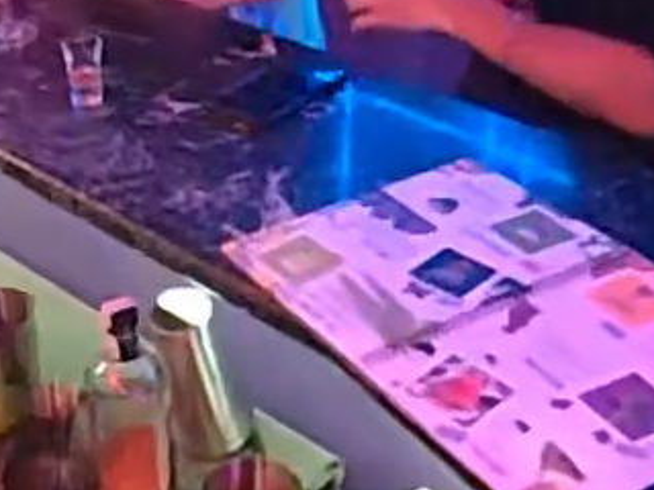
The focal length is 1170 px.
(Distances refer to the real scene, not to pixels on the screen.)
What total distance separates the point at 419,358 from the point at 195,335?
299 mm

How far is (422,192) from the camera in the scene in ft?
3.830

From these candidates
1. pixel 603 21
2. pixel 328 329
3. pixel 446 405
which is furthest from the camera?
pixel 603 21

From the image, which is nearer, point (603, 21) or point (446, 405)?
point (446, 405)

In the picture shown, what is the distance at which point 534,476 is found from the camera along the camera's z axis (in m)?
0.833

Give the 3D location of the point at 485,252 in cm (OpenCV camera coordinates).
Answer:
(14.0, 0.7, 107.2)

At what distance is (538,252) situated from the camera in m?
1.076

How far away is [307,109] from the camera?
4.347 ft

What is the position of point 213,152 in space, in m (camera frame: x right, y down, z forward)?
(-0.121, -0.099, 1.245)

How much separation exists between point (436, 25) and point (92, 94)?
46.4 cm

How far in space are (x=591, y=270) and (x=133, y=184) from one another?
0.449 meters

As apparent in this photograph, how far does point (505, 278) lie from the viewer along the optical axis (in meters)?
1.039

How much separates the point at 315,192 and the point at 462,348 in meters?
0.291

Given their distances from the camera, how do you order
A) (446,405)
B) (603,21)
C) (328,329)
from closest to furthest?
(446,405) → (328,329) → (603,21)

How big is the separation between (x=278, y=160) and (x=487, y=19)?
0.443m

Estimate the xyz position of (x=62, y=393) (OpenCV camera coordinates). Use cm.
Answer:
(-26.1, 14.7, 113.1)

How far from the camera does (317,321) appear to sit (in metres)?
0.977

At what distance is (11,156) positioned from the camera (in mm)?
1231

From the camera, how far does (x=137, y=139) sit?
126.7 cm

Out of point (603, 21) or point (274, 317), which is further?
point (603, 21)

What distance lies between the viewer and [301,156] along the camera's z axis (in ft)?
4.107

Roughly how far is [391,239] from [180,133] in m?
0.311
